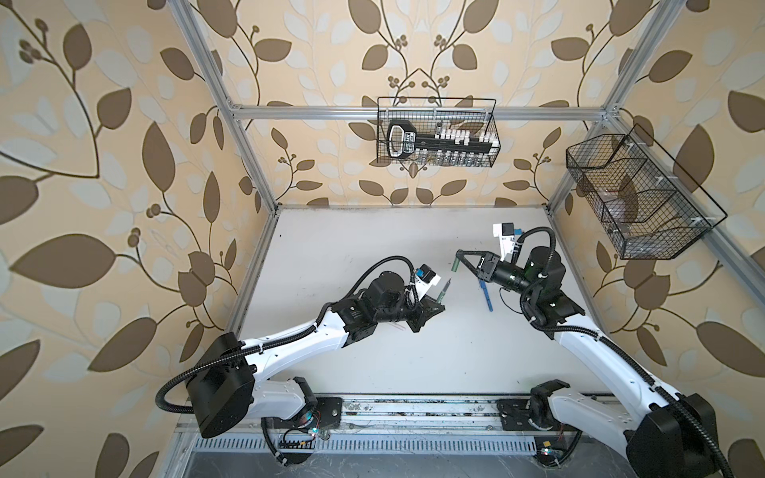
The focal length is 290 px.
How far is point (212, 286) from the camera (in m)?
0.88
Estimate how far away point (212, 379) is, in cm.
44.7
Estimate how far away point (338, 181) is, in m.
1.16
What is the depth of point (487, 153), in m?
0.87
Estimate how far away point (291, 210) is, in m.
1.23
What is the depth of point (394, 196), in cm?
122.5
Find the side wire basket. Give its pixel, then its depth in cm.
(645, 218), 75.5 cm
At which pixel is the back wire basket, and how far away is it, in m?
(438, 140), 0.840 m
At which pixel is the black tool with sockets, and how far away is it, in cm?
(449, 146), 84.3 cm
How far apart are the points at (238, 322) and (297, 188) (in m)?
0.54
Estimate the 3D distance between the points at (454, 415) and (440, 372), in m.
0.11
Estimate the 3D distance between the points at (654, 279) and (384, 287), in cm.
74.2
